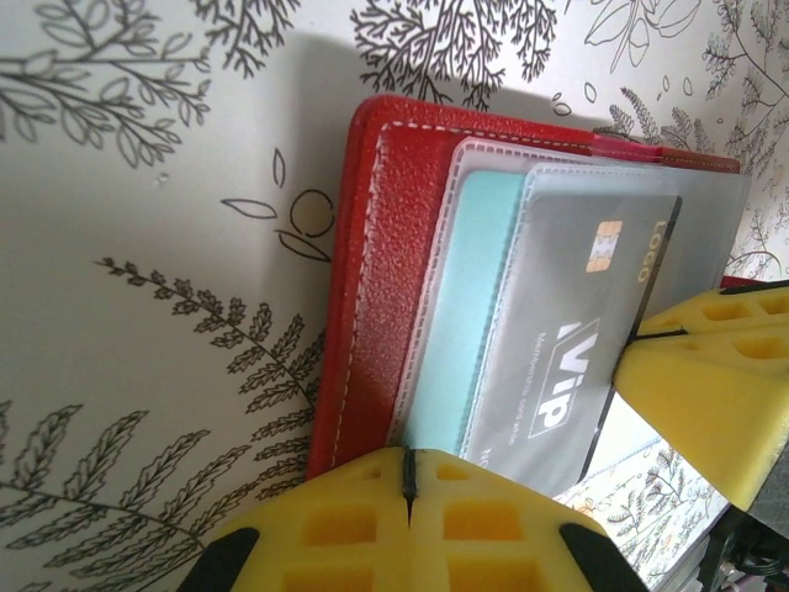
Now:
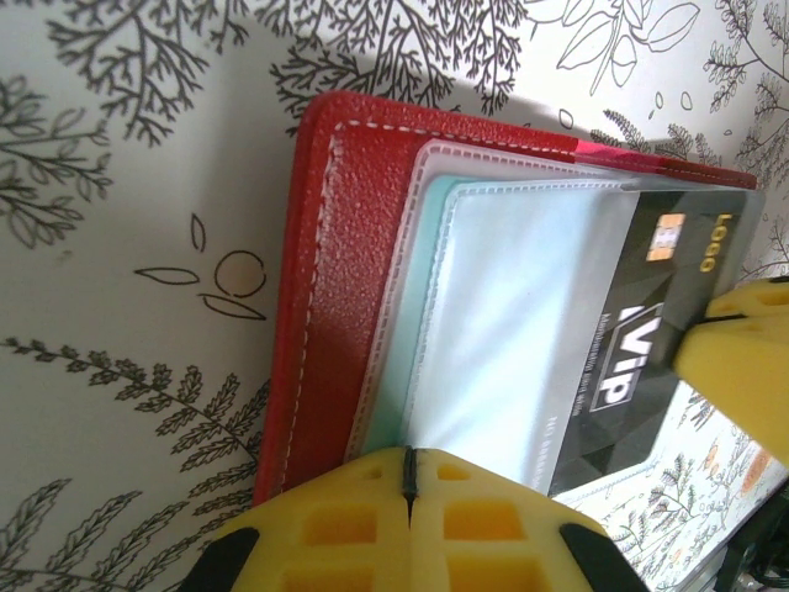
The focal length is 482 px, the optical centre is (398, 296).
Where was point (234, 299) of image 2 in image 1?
[305, 238]
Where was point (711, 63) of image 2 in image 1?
[708, 53]
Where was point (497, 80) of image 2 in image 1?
[536, 49]
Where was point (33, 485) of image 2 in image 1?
[115, 414]
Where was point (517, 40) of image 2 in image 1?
[553, 12]
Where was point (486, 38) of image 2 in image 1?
[529, 8]
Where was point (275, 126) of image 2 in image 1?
[351, 72]
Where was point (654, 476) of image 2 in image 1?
[650, 457]
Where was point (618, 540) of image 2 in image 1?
[618, 522]
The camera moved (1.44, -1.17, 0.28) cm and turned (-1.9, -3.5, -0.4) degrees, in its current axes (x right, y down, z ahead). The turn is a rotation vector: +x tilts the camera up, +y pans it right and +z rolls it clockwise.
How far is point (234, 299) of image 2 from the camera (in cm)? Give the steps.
Same point in image 1: (305, 238)
Lens distortion: small
Without the rotation = (305, 238) rotated by (1.9, 3.5, 0.4) degrees = (335, 222)
Parallax in x = 335 - 234 = 101 px
Pixels from centre = 335 - 398 = -63 px
Depth = (focal length * move right - pixels from centre * move ahead) / parallax = (482 * 1.44 - (-63) * 0.28) / 101 = (694.08 - (-17.64)) / 101 = 711.72 / 101 = 7.0 cm
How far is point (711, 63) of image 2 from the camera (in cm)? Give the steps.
Same point in image 1: (708, 53)
Lens distortion: small
Without the rotation = (708, 53) rotated by (1.9, 3.5, 0.4) degrees = (759, 24)
Parallax in x = 759 - 711 = 48 px
Pixels from centre = 759 - 398 = 361 px
Depth = (focal length * move right - pixels from centre * move ahead) / parallax = (482 * 1.44 - 361 * 0.28) / 48 = (694.08 - 101.08) / 48 = 593 / 48 = 12.4 cm
